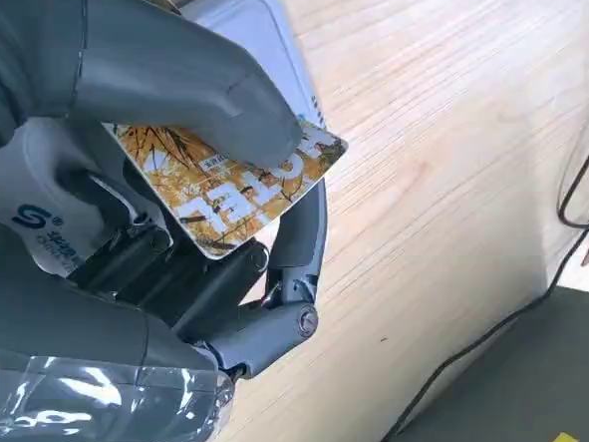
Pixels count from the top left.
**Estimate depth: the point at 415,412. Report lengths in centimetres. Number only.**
37.9

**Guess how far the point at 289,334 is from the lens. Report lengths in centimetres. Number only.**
12.7

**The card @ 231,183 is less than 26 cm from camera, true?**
Yep.

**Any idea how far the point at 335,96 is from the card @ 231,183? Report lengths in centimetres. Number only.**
12.2

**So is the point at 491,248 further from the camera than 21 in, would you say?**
Nope.

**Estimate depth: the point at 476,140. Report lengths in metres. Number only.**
0.296

